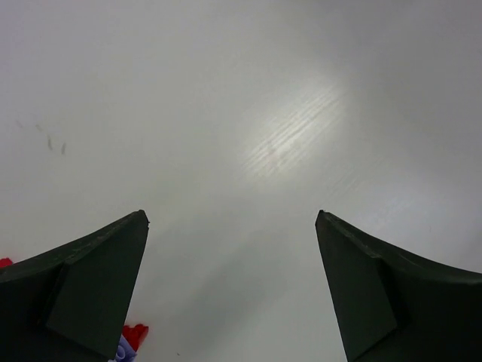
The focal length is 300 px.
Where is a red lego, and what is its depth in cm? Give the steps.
Location: (136, 335)
Edges: (128, 342), (140, 323)
Span in pixels = √((140 − 128)² + (342 − 323)²) = 22 px
True span ≈ 2.4 cm
Depth = focal length × true span / span in pixels = 300 × 2.4 / 22 = 32.7 cm
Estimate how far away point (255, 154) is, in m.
0.325
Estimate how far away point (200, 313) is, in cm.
32.2
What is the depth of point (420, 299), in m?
0.063
